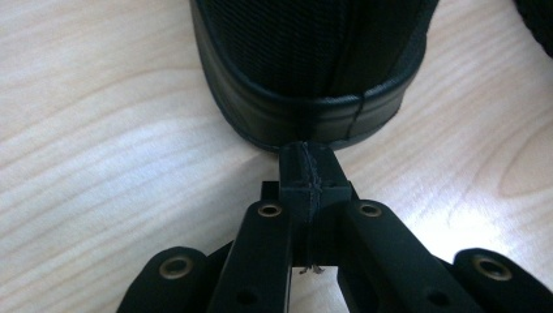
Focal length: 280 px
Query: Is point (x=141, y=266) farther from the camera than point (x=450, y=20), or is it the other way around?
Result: Point (x=450, y=20)
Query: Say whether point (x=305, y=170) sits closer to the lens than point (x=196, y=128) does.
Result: Yes
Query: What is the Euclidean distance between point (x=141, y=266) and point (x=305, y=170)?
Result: 0.075 meters
